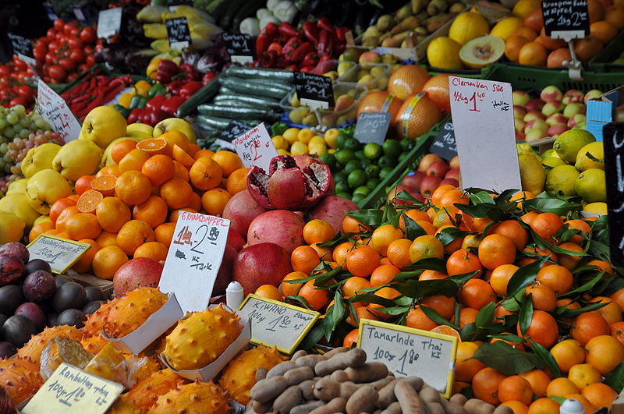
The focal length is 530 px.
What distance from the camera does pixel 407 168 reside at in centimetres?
324

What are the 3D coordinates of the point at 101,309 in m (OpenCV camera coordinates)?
(-0.67, 0.33, 1.67)

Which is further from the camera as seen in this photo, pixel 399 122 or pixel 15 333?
pixel 399 122

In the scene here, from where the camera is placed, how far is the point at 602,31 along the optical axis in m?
3.59

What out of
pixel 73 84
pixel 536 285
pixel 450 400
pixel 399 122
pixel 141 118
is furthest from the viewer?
pixel 73 84

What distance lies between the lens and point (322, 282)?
5.87 ft

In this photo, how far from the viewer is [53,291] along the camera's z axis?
1991 millimetres

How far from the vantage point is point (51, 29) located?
269 inches

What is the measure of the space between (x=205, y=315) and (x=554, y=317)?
0.98 meters

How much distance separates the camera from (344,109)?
407cm

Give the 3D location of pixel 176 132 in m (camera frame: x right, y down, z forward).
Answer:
(-0.76, -0.41, 2.94)

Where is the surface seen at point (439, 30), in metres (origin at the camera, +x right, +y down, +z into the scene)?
(1.08, -1.50, 4.46)

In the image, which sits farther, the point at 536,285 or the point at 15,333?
the point at 15,333

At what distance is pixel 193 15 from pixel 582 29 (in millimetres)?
4098

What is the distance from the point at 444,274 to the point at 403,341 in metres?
0.39

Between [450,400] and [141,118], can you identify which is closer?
[450,400]

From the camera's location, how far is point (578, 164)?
2158 millimetres

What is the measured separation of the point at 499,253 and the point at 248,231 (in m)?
1.18

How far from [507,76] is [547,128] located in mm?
764

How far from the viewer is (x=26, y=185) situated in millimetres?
3080

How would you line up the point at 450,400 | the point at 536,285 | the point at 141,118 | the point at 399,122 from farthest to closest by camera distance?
the point at 141,118 → the point at 399,122 → the point at 536,285 → the point at 450,400

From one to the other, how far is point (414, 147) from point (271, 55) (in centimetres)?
232

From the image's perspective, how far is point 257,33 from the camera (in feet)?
19.0
